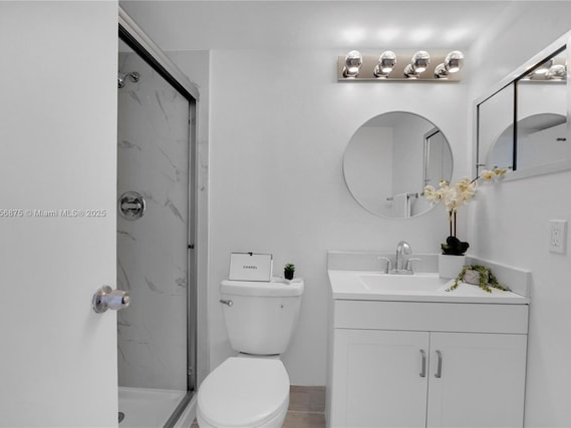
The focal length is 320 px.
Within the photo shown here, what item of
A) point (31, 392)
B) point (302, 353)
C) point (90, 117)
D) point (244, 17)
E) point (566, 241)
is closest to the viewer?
point (31, 392)

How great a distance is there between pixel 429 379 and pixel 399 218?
2.89ft

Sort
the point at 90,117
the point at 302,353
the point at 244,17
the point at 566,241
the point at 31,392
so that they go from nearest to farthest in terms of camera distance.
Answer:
the point at 31,392 < the point at 90,117 < the point at 566,241 < the point at 244,17 < the point at 302,353

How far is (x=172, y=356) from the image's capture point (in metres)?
1.86

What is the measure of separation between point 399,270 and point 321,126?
0.95 m

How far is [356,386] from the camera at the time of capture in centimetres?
130

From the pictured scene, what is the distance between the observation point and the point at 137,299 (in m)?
1.83

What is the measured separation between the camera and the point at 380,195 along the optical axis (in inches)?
73.2

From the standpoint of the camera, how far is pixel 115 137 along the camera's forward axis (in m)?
0.83

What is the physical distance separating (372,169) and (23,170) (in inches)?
64.1

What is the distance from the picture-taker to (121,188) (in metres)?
1.79

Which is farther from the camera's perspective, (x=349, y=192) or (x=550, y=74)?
(x=349, y=192)

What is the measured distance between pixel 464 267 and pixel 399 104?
3.24ft

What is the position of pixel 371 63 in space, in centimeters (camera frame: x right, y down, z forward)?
(51, -88, 183)

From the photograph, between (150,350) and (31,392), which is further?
(150,350)

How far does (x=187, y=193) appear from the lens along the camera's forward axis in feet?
6.13

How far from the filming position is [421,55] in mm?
1728

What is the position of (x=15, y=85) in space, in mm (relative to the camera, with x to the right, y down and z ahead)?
(-431, -206, 526)

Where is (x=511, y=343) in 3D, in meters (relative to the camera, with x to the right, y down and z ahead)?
(0.92, 0.53, 1.26)

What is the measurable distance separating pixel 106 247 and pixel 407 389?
1241mm

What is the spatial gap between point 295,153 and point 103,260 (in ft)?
4.35

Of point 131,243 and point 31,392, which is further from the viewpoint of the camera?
point 131,243

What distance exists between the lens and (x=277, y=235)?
6.30 ft
